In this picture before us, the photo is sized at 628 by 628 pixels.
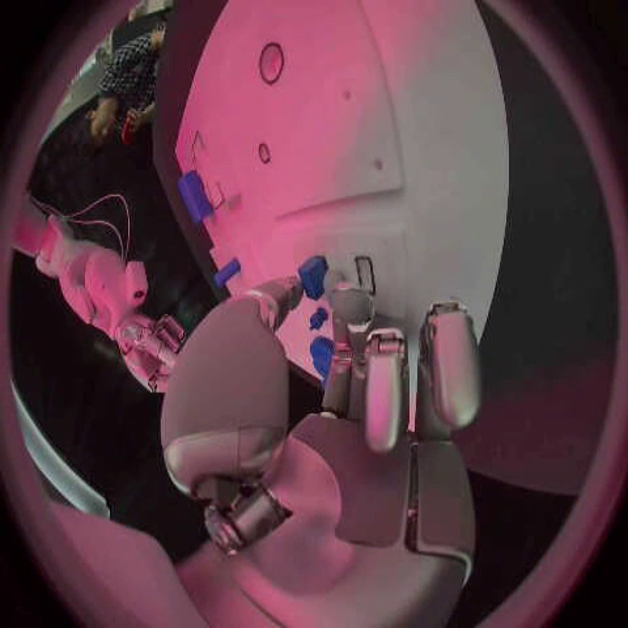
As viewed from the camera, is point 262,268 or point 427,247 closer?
point 427,247

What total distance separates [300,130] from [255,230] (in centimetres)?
10.7

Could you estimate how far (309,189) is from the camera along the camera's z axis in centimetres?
10.5

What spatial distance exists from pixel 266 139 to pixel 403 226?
10.7 centimetres

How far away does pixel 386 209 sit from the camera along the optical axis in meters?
0.089

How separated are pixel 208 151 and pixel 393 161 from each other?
17.4cm

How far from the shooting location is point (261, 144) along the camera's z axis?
10.6 centimetres

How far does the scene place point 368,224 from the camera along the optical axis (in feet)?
0.326

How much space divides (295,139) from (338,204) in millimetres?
45

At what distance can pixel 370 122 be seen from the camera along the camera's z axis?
6.4 cm

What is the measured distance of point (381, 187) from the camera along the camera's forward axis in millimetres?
80

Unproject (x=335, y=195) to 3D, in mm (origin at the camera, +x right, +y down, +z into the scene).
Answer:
(11, -57, 97)

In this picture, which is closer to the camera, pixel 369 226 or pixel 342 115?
pixel 342 115

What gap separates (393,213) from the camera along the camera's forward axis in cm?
8.8

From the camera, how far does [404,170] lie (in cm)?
7.3

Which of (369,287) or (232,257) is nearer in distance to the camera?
(369,287)

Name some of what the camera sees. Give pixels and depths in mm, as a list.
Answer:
- small blue block (313, 276): 124 mm
- thick blue cylinder (194, 196): 188 mm

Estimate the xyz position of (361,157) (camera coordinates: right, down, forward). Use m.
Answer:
(0.023, -0.065, 0.076)
